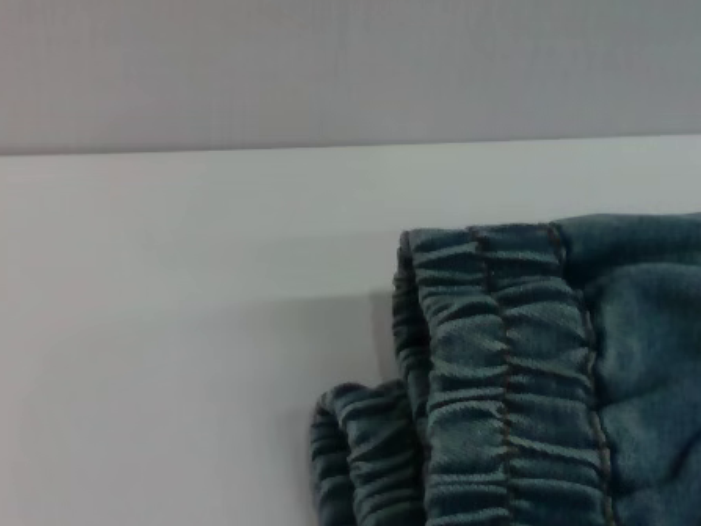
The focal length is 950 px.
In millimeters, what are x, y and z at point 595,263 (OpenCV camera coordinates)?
(60, 0, 241)

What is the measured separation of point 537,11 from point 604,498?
17.2 cm

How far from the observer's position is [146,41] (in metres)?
0.299

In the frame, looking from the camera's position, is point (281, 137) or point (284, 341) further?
point (281, 137)

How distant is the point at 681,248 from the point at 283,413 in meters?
0.111

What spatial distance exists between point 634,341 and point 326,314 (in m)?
0.092

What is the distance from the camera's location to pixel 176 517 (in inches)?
9.15

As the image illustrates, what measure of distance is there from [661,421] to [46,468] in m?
0.149

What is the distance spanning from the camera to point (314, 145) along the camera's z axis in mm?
343

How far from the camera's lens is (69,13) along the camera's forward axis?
28.8 cm

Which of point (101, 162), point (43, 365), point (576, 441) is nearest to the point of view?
point (576, 441)

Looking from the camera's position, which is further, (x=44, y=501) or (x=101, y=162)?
(x=101, y=162)

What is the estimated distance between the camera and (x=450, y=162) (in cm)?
34.3

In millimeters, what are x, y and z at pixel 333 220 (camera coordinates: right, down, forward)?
(-6, -14, 315)

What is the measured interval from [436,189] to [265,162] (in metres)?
0.060

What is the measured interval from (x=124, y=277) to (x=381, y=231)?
0.276 ft

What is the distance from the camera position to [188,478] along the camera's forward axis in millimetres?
241

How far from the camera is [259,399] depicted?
0.853 ft

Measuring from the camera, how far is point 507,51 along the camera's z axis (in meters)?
0.326

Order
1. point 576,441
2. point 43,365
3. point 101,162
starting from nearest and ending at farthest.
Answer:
1. point 576,441
2. point 43,365
3. point 101,162

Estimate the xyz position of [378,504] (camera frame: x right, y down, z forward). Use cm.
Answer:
(0.7, 5.6, 22.3)

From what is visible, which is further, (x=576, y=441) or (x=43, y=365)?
(x=43, y=365)

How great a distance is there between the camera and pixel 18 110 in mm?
312
